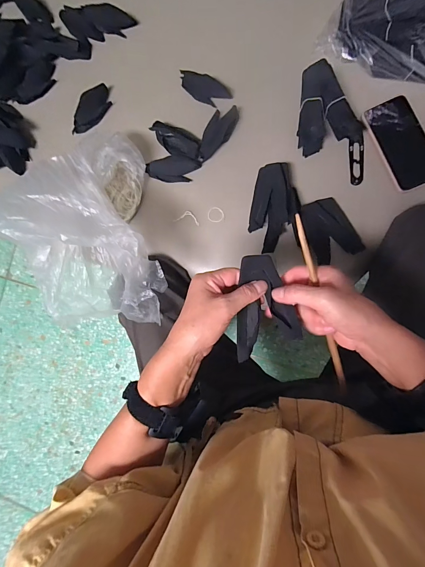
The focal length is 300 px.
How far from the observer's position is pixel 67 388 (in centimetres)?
98.9

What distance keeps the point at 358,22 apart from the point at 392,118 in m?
0.197

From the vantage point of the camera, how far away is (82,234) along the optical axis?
0.406m

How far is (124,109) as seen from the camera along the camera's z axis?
60.9 cm

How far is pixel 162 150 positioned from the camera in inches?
22.71

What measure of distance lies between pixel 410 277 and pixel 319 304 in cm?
23.6

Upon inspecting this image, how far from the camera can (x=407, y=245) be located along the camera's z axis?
0.465 metres

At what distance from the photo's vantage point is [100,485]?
28.2 cm

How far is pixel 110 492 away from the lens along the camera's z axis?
0.275 m

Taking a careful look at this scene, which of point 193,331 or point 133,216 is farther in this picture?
point 133,216

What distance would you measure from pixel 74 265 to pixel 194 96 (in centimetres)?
38.8

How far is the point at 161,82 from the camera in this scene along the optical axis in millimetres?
588

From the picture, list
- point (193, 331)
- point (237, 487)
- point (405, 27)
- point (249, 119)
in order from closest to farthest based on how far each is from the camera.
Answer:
point (237, 487)
point (193, 331)
point (405, 27)
point (249, 119)

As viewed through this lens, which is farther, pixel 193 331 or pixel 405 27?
pixel 405 27

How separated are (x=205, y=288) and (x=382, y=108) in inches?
21.87

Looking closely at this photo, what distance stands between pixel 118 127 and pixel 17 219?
316 mm

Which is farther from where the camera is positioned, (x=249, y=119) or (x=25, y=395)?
(x=25, y=395)

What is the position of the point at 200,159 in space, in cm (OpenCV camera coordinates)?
(-2.2, -23.1, 56.8)

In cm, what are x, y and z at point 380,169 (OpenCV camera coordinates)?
(28.2, -19.1, 51.1)

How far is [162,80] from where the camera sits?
589mm

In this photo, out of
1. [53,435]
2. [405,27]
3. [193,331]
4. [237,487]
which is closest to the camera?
[237,487]

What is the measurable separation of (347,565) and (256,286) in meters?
0.229

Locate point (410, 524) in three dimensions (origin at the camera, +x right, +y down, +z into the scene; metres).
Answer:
(0.120, 0.145, 0.184)
